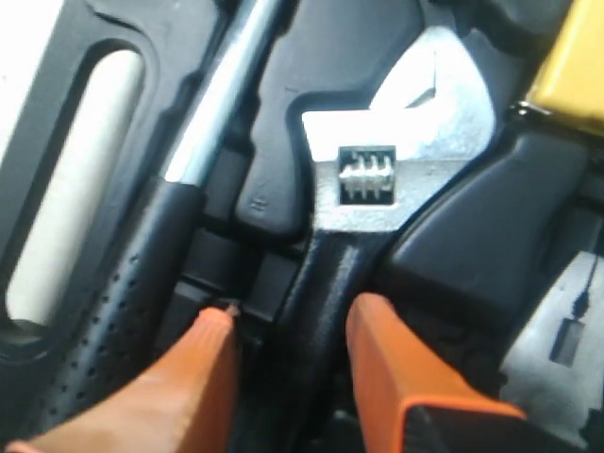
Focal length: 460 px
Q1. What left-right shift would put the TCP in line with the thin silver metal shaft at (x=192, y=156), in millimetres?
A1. Looks like 27 millimetres left.

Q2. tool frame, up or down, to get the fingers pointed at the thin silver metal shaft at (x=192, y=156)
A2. It's up in the gripper's frame.

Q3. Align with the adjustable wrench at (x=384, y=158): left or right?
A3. My answer: right.

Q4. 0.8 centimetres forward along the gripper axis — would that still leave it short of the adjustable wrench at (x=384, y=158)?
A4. yes

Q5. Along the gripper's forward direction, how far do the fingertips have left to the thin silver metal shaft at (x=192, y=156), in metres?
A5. I'd say 0.017 metres.

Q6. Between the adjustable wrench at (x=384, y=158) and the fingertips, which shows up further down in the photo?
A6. The fingertips are further down in the photo.

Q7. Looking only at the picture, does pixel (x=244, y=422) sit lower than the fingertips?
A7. Yes.

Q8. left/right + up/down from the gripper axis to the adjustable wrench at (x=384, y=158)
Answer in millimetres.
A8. The gripper should go 23 millimetres right and 41 millimetres up.

